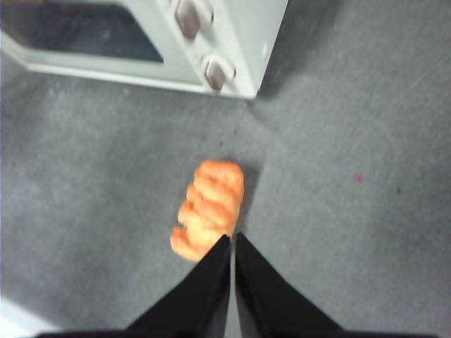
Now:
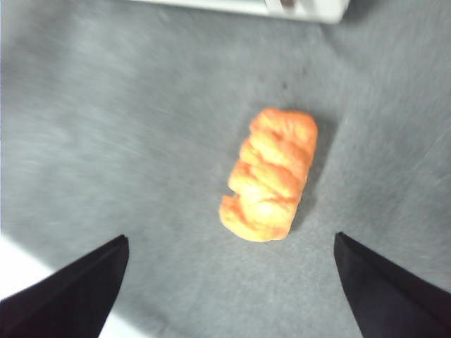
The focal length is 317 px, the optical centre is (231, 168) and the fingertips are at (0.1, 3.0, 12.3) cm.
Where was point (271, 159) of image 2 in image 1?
[209, 197]
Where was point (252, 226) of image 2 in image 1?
[195, 249]
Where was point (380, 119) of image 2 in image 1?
[289, 166]
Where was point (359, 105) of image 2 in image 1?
[274, 157]
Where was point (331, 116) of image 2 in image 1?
[255, 165]
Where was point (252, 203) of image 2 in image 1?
[195, 232]
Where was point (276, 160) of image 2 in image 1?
[213, 198]
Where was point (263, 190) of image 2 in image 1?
[203, 221]
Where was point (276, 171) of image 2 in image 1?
[213, 206]
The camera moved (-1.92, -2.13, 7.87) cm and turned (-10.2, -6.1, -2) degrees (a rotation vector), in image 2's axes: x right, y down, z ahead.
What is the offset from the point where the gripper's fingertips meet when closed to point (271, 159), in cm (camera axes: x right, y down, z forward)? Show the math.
Same point in image 1: (209, 197)
Lens distortion: small
Corrected for the turn = (209, 197) rotated by (10.2, 6.1, 2) degrees = (243, 140)
Parallax in x = 243 − 271 = -28 px
Pixels from centre = 243 − 231 = 12 px
Depth = (focal length × move right − pixels from centre × move ahead) / parallax = (317 × (-1.92) − 12 × 7.87) / (-28) = (-608.64 − 94.44) / (-28) = -703.08 / (-28) = 25.1 cm
Right of the camera = (x − centre x) × depth / focal length = (271 − 231) × 25.1 / 317 = 3.2 cm
Down from the camera = (y − centre y) × depth / focal length = (159 − 168) × 25.1 / 317 = -0.7 cm
Offset = (right, down, depth) − fingertips = (3.2, -0.7, 25.1) − (0.1, 3.0, 12.3) = (3.1, -3.7, 12.8) cm
Between the fingers? no
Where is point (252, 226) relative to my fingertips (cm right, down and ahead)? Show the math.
Same point in image 1: (195, 249)
Lens distortion: small
Corrected for the turn = (195, 249) rotated by (10.2, 6.1, 2) degrees = (228, 190)
Parallax in y = 190 − 226 = -36 px
Pixels from centre = 190 − 168 = 22 px
Depth = (focal length × move down − pixels from centre × move ahead) / parallax = (317 × (-2.13) − 22 × 7.87) / (-36) = (-675.21 − 173.14) / (-36) = -848.35 / (-36) = 23.6 cm
Right of the camera = (x − centre x) × depth / focal length = (252 − 231) × 23.6 / 317 = 1.6 cm
Down from the camera = (y − centre y) × depth / focal length = (226 − 168) × 23.6 / 317 = 4.3 cm
Offset = (right, down, depth) − fingertips = (1.6, 4.3, 23.6) − (0.1, 3.0, 12.3) = (1.5, 1.3, 11.3) cm
Between the fingers? no
